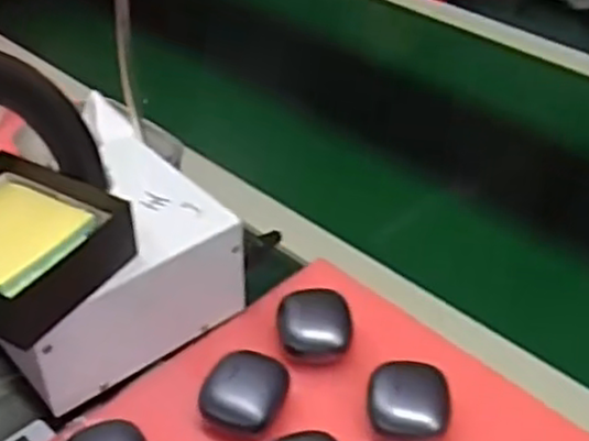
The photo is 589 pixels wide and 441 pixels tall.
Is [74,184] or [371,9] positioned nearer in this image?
[74,184]

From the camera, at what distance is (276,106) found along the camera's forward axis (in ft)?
3.715

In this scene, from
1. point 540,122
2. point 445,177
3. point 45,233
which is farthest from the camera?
point 445,177

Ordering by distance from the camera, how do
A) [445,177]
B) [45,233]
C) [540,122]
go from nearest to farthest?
[45,233] < [540,122] < [445,177]

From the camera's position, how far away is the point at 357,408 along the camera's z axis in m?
0.499

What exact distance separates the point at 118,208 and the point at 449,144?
689 millimetres

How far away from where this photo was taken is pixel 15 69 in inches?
17.47

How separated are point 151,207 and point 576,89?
607 mm

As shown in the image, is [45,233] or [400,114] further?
[400,114]

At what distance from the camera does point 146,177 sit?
0.544 metres

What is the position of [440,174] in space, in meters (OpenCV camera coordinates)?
(0.197, -0.062, 1.088)

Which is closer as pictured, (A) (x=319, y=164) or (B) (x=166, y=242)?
(B) (x=166, y=242)

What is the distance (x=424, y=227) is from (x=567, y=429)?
657mm

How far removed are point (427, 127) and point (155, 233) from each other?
65.4 centimetres

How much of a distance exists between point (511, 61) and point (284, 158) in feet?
1.120

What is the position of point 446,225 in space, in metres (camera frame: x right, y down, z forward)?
(0.208, 0.008, 1.102)

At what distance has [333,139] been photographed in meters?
1.136

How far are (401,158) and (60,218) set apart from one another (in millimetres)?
697

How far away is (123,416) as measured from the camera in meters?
0.464

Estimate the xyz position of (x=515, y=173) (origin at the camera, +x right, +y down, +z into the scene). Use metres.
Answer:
(0.280, -0.059, 1.024)

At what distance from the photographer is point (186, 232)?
50.5 centimetres

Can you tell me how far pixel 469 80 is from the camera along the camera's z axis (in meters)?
1.029

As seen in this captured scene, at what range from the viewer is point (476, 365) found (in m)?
0.521
